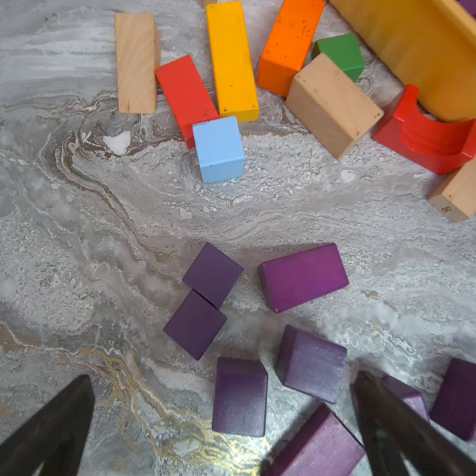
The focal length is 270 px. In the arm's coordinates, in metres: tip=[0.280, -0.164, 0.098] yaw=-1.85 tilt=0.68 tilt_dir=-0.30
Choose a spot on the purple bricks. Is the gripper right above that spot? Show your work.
Purple bricks: at (303, 277)
Where the gripper would land: (223, 341)
Error right in the image ~ 0.051 m
Error up in the image ~ 0.039 m
Image right, in the arm's axes = (cos(yaw), sin(yaw)) = (cos(-1.85), sin(-1.85)) = (-0.276, -0.961)
Image up, in the arm's axes = (-sin(yaw), cos(yaw)) = (0.961, -0.276)
Move = error right * image right + error up * image up = 0.051 * (-0.276, -0.961) + 0.039 * (0.961, -0.276) = (0.023, -0.060) m
Goal = tip + move = (0.280, -0.164) + (0.023, -0.060) = (0.303, -0.224) m
Distance to move = sqrt(0.023**2 + (-0.060)**2) = 0.064 m
Lined up (within 0.02 m)? 0.064 >= 0.02, so no
